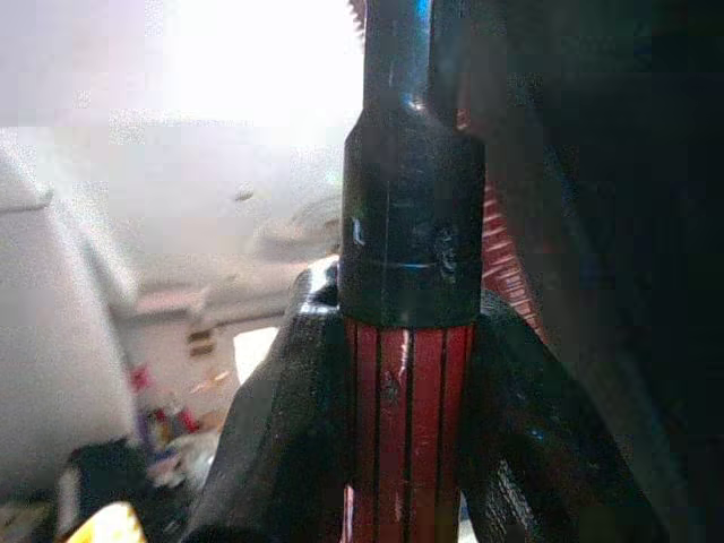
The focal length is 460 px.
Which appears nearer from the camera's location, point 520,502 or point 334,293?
point 520,502

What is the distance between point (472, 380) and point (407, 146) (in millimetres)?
36

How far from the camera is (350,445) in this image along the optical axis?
73 millimetres

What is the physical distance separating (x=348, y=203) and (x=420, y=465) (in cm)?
4.3

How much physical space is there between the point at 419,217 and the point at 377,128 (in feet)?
0.046

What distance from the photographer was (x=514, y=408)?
61mm

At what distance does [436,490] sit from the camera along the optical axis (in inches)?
2.90

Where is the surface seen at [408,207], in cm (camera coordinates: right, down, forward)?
(0.6, -0.8, 6.4)

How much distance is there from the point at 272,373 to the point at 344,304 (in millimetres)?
16

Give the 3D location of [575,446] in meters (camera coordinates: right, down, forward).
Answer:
(0.026, 0.022, 0.056)

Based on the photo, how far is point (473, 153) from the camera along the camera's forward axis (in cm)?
6.7

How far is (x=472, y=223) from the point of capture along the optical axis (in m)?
0.068

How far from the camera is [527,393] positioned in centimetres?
6.1

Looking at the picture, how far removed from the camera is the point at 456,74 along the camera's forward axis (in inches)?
2.58

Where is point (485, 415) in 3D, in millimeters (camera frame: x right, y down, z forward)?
(17, 21, 65)

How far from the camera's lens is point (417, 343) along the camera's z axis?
0.221ft

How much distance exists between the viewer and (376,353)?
6.8 cm
